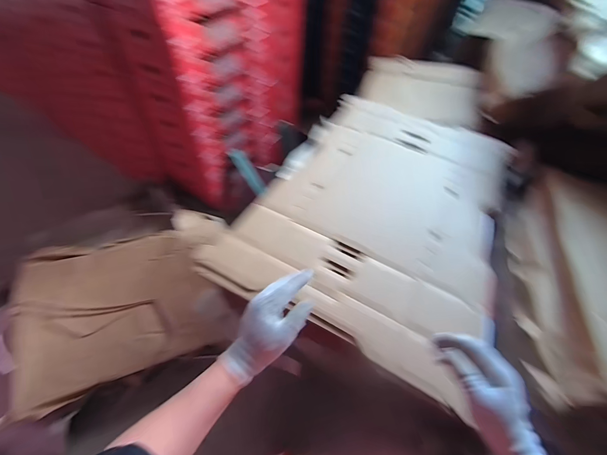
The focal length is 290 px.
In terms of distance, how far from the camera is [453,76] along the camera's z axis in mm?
1068

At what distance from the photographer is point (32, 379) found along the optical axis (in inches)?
36.82

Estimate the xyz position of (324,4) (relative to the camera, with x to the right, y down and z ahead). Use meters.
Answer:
(0.115, -1.234, 1.589)

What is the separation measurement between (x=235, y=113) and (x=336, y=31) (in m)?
0.90

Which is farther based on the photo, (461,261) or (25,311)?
(25,311)

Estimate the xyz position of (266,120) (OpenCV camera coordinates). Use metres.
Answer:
(-0.172, -0.496, 1.340)

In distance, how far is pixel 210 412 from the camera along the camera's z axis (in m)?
0.34

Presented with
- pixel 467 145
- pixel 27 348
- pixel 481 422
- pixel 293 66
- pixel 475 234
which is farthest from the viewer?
pixel 293 66

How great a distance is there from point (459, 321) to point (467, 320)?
0.02 m

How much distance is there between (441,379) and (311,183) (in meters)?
0.48

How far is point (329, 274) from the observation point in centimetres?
55.6

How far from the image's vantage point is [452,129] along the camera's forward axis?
869 millimetres

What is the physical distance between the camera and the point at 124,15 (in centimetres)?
85.9

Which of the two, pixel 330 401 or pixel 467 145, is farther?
pixel 467 145

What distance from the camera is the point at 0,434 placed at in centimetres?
88.9

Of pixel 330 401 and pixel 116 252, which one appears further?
pixel 116 252

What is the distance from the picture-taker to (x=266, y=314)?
0.35m

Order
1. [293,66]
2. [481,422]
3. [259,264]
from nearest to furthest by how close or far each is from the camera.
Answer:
1. [481,422]
2. [259,264]
3. [293,66]

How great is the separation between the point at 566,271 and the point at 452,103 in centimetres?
77.8

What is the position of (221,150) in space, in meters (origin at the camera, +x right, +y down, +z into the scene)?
(-0.336, -0.316, 1.184)

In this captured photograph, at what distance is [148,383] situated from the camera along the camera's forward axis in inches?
40.95

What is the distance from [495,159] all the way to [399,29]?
1042mm

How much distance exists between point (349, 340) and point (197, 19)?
37.33 inches
